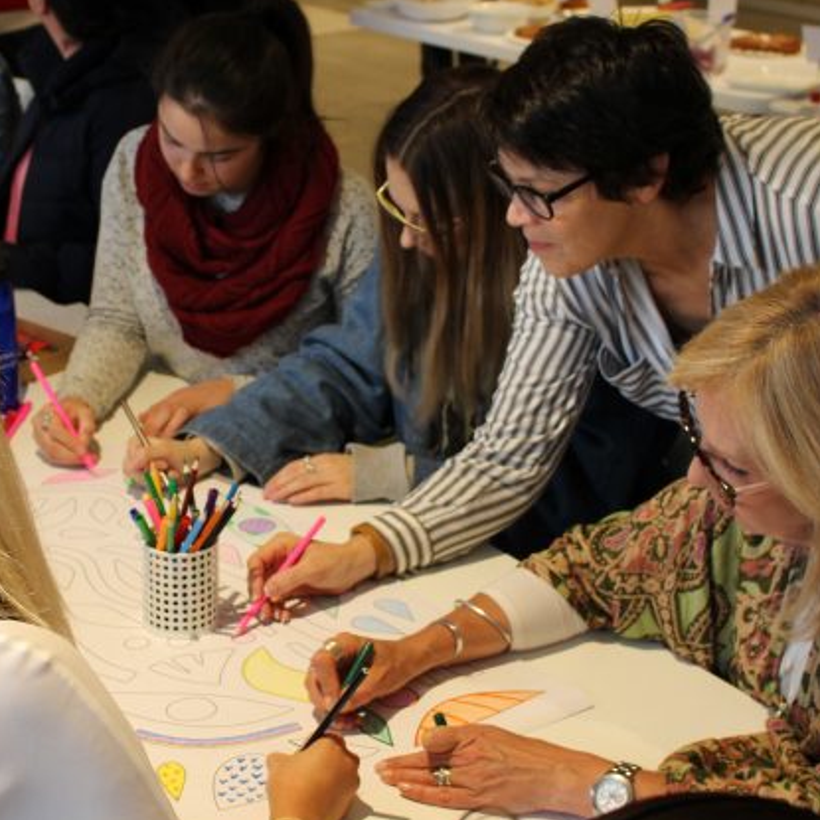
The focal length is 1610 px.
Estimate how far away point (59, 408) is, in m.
2.494
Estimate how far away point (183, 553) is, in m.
1.966
